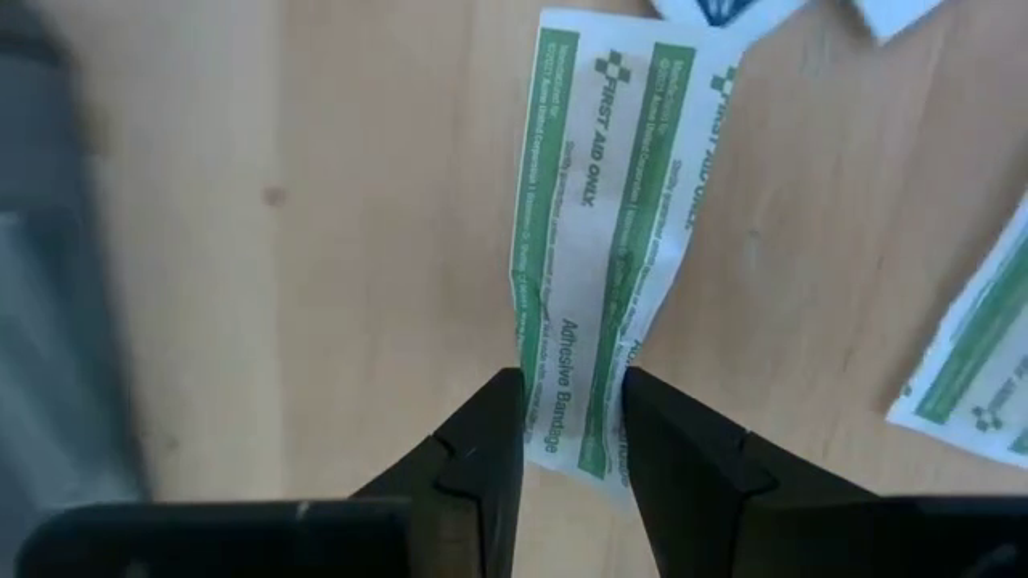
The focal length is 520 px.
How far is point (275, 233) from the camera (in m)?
0.130
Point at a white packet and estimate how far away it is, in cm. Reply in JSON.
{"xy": [633, 74], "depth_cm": 8.5}
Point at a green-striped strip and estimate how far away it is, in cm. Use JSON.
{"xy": [672, 56], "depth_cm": 8.3}
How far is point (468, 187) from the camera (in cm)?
11.8
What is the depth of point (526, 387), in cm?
10.4
